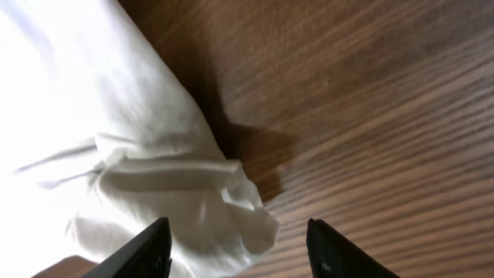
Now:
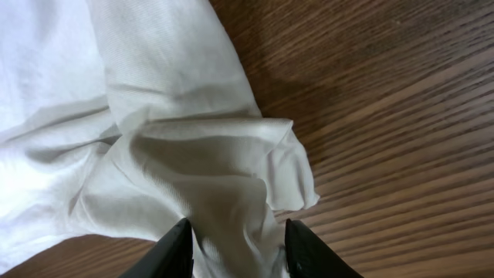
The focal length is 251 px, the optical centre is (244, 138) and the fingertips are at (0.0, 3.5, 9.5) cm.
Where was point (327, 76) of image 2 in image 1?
[276, 123]
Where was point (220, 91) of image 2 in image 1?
[183, 138]
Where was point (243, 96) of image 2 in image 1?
[203, 141]
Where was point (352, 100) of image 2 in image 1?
[298, 144]
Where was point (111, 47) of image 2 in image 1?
[95, 106]
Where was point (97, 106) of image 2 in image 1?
[90, 143]
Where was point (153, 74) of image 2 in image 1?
[126, 127]
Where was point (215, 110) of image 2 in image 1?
[178, 152]
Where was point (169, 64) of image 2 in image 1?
[139, 121]
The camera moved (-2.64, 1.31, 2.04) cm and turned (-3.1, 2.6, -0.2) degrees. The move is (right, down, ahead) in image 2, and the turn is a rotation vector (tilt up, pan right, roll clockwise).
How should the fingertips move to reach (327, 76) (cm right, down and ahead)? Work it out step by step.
Match in image 1: (276, 123)
Lens distortion: small
Corrected for the turn = (276, 123) rotated by (3.1, -2.6, 0.2) degrees = (265, 110)
Shift in x = 265 - 327 = -62 px
Pixels from centre = 265 - 244 = 21 px
Depth = (focal length · move right - pixels from centre · move ahead) / shift = (251 · (-2.64) - 21 · 2.04) / (-62) = (-662.64 - 42.84) / (-62) = -705.48 / (-62) = 11.4 cm
Right of the camera = (x - centre x) · depth / focal length = (327 - 244) · 11.4 / 251 = 3.8 cm
Down from the camera = (y - centre y) · depth / focal length = (76 - 138) · 11.4 / 251 = -2.8 cm
From the fingertips = (right, down, depth) - fingertips = (3.8, -2.8, 11.4) - (0.0, 3.5, 9.5) = (3.8, -6.3, 1.9) cm
Between the fingers? no
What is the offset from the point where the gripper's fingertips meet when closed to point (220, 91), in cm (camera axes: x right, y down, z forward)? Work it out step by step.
Match in image 1: (183, 138)
Lens distortion: small
Corrected for the turn = (183, 138) rotated by (3.1, -2.6, 0.2) degrees = (171, 124)
Shift in x = 171 - 220 = -49 px
Pixels from centre = 171 - 244 = -73 px
Depth = (focal length · move right - pixels from centre · move ahead) / shift = (251 · (-2.64) - (-73) · 2.04) / (-49) = (-662.64 - (-148.92)) / (-49) = -513.72 / (-49) = 10.5 cm
Right of the camera = (x - centre x) · depth / focal length = (220 - 244) · 10.5 / 251 = -1.0 cm
Down from the camera = (y - centre y) · depth / focal length = (91 - 138) · 10.5 / 251 = -2.0 cm
From the fingertips = (right, down, depth) - fingertips = (-1.0, -2.0, 10.5) - (0.0, 3.5, 9.5) = (-1.0, -5.5, 1.0) cm
Between the fingers? no
